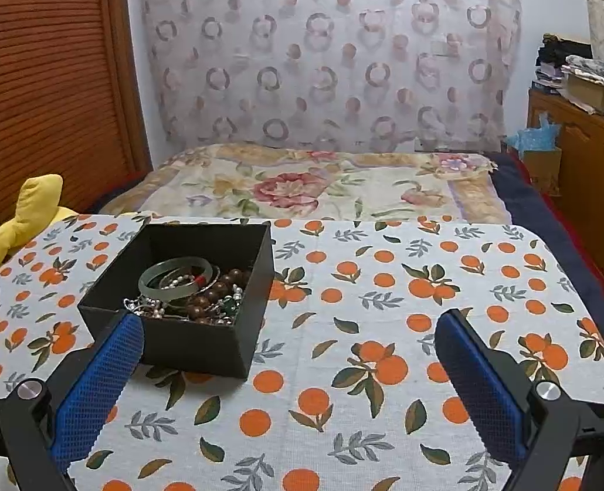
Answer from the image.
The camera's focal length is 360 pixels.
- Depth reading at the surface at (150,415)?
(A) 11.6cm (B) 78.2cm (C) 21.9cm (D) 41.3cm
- (C) 21.9cm
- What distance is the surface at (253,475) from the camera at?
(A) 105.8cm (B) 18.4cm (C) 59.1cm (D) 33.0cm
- (B) 18.4cm
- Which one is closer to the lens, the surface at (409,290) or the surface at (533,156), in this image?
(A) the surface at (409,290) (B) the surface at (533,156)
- (A) the surface at (409,290)
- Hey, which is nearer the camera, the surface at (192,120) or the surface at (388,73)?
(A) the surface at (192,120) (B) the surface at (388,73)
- (B) the surface at (388,73)
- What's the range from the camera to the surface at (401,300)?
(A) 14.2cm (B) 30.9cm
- (B) 30.9cm
